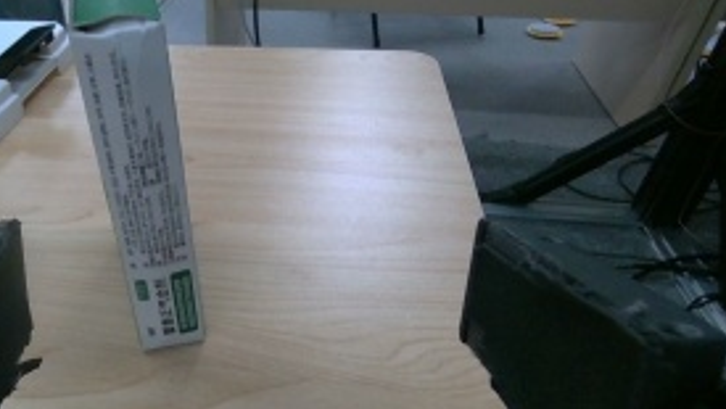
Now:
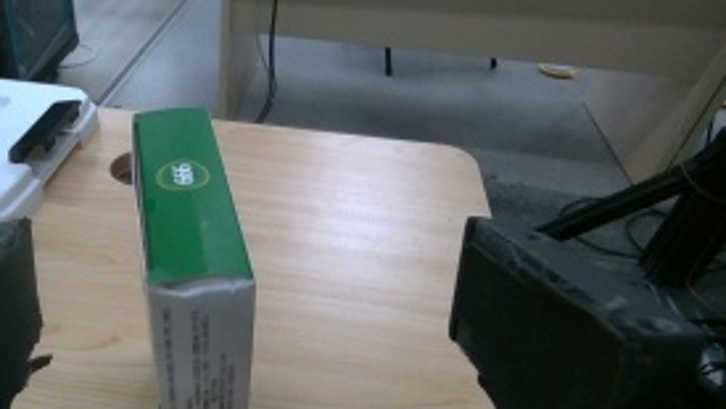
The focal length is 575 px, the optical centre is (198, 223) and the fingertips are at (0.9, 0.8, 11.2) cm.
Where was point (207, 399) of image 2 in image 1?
[142, 165]
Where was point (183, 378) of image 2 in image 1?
[117, 139]
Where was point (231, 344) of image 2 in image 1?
[152, 96]
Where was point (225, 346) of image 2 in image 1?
[148, 99]
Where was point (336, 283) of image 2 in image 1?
[305, 160]
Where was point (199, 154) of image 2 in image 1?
out of view
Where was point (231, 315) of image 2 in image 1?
[146, 59]
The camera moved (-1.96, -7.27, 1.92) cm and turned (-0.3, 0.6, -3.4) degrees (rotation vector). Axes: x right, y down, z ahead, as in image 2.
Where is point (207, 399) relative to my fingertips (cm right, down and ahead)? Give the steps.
Match in image 1: (142, 165)
Lens distortion: small
Without the rotation = (142, 165) rotated by (0.3, -0.6, 3.4) degrees = (140, 158)
Disparity in y = 158 - 399 = -241 px
Pixels from centre = 158 - 223 = -65 px
Depth = (focal length * move down - pixels from centre * move ahead) / disparity = (575 * (-7.27) - (-65) * 1.92) / (-241) = (-4180.25 - (-124.8)) / (-241) = -4055.45 / (-241) = 16.8 cm
Right of the camera = (x - centre x) * depth / focal length = (207 - 198) * 16.8 / 575 = 0.3 cm
Down from the camera = (y - centre y) * depth / focal length = (399 - 223) * 16.8 / 575 = 5.1 cm
From the fingertips = (right, down, depth) - fingertips = (0.3, 5.1, 16.8) - (0.9, 0.8, 11.2) = (-0.6, 4.3, 5.6) cm
Between the fingers? no
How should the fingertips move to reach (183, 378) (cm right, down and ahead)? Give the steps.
Match in image 1: (117, 139)
Lens distortion: small
Without the rotation = (117, 139) rotated by (0.3, -0.6, 3.4) degrees = (116, 131)
Disparity in y = 131 - 378 = -247 px
Pixels from centre = 131 - 223 = -92 px
Depth = (focal length * move down - pixels from centre * move ahead) / disparity = (575 * (-7.27) - (-92) * 1.92) / (-247) = (-4180.25 - (-176.64)) / (-247) = -4003.61 / (-247) = 16.2 cm
Right of the camera = (x - centre x) * depth / focal length = (183 - 198) * 16.2 / 575 = -0.4 cm
Down from the camera = (y - centre y) * depth / focal length = (378 - 223) * 16.2 / 575 = 4.4 cm
From the fingertips = (right, down, depth) - fingertips = (-0.4, 4.4, 16.2) - (0.9, 0.8, 11.2) = (-1.3, 3.6, 5.0) cm
Between the fingers? no
